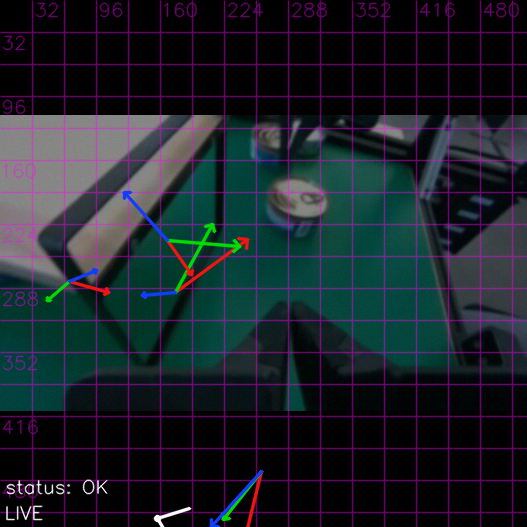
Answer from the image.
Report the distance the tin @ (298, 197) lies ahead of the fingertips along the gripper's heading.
Approx. 275 mm
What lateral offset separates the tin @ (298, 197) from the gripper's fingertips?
33 mm to the right
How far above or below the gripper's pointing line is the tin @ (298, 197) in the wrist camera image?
18 mm up
